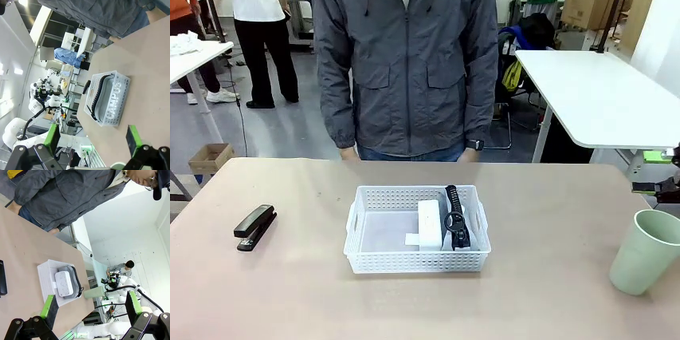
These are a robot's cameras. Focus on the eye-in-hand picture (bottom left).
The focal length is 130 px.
[request] depth from camera for the basket at (44, 276)
Report lengths in cm. Format: JSON
[reply] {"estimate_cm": 55.5}
[request] What's the camera depth reading for the point at (156, 176)? Report lengths in cm. Format: JSON
[reply] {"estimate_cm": 53.6}
[request] How far is the basket at (44, 276) from the white box at (64, 283)? Report lengths in cm. Format: JSON
[reply] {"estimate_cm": 14.2}
[request] Distance of the white box at (64, 283) from the lens? Report lengths in cm. Format: JSON
[reply] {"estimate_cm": 66.4}
[request] Which one is farther, camera-wise: the point at (24, 229) or the point at (115, 234)? Format: JSON
[reply] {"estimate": "point at (115, 234)"}
[request] If I'm looking through this camera, how far away is the point at (123, 236)? Report lengths in cm. Format: JSON
[reply] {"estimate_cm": 377.2}
